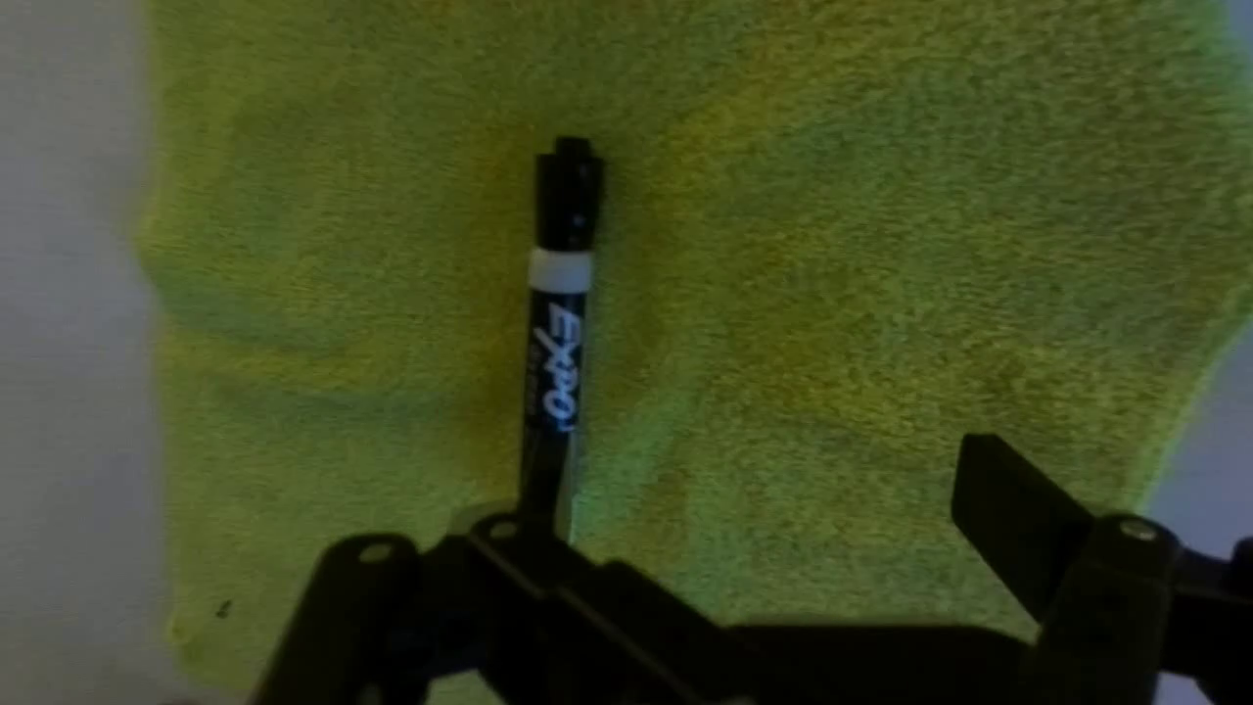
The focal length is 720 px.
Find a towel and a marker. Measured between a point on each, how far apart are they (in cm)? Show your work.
Towel: at (924, 243), depth: about 16.2 cm
Marker: at (568, 169), depth: about 18.0 cm
Gap in the image plane: about 8.5 cm
Depth gap = 18.0 - 16.2 = 1.8 cm
Straight-line distance = sqrt(gap in the image plane^2 + depth gap^2) = sqrt(8.5^2 + 1.8^2) = 8.7 cm
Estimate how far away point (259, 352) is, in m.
0.263
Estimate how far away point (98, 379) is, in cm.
31.3
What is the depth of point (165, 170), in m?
0.258
